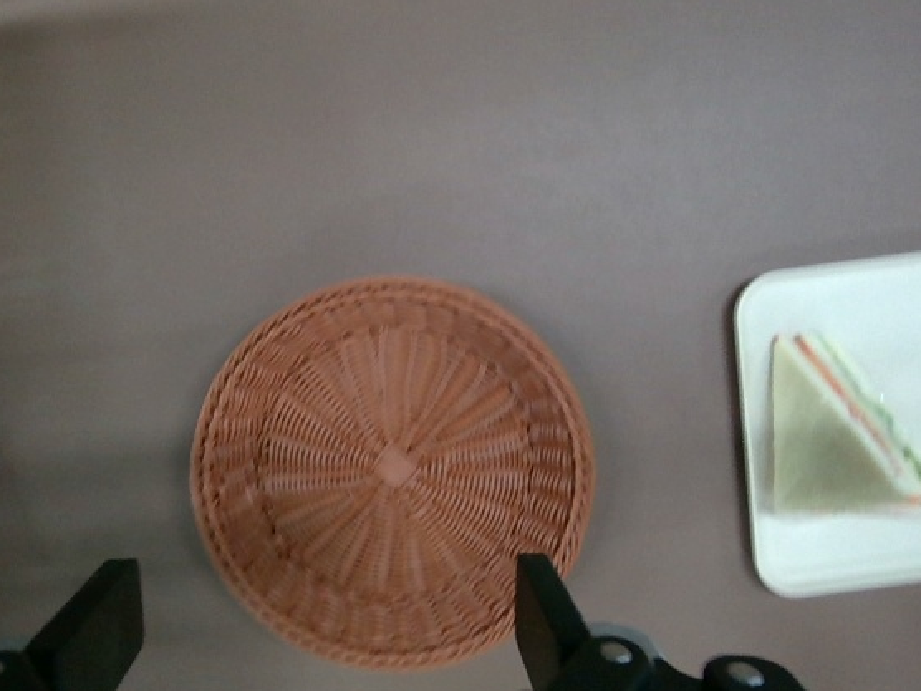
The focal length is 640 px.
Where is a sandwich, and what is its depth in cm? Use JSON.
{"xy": [840, 453], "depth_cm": 52.1}
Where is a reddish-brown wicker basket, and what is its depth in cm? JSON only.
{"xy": [395, 441], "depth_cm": 51.0}
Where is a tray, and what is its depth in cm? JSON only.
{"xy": [873, 304], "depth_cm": 51.3}
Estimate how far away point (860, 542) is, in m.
0.53
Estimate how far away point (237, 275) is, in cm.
51.0
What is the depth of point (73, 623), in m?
0.12
